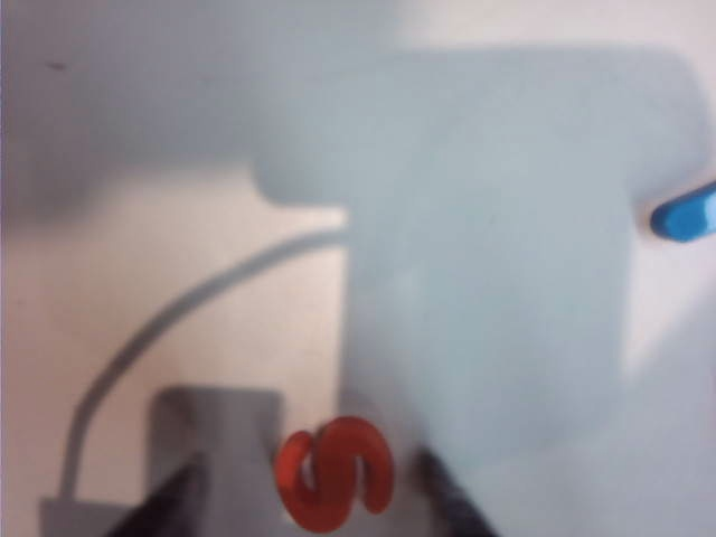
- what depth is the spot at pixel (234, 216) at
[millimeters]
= 104
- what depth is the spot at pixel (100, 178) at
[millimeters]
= 107
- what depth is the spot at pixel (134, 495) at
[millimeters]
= 115
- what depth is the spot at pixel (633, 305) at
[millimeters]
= 95
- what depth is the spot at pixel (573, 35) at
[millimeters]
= 90
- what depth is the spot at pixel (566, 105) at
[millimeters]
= 92
